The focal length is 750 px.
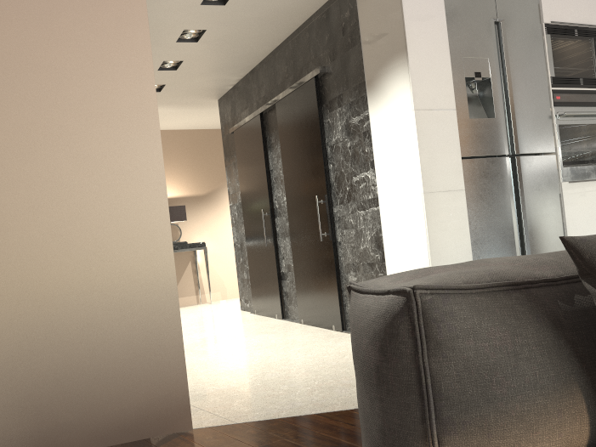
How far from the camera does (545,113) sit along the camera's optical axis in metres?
5.04

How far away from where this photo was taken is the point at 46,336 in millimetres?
3102

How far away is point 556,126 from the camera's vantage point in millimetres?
5071

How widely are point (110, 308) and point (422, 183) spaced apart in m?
2.09

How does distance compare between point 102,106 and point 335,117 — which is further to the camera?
point 335,117

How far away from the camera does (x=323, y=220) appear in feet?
19.6

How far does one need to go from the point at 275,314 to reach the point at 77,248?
4441mm

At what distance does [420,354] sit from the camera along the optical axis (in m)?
1.07

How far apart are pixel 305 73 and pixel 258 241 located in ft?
7.21

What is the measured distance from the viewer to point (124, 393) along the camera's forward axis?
3.18m

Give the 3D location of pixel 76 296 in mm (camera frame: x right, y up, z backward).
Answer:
(-902, -297, -3145)

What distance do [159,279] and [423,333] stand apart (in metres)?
2.31

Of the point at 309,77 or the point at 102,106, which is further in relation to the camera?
the point at 309,77

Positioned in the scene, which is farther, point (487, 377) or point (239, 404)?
point (239, 404)

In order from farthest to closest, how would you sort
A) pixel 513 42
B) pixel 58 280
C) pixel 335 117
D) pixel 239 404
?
pixel 335 117, pixel 513 42, pixel 239 404, pixel 58 280

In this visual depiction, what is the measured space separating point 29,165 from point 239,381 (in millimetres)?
1755

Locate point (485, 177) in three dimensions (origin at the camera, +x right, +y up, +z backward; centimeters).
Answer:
(121, 30, -473)

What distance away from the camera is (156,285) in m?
3.25

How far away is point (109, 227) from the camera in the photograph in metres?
3.20

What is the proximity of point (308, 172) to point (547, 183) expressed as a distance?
79.6 inches

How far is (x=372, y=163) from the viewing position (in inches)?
201

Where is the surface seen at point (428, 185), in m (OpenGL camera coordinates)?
(0.79, 0.23, -4.50)

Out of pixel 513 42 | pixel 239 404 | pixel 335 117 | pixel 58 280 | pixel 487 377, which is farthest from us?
pixel 335 117
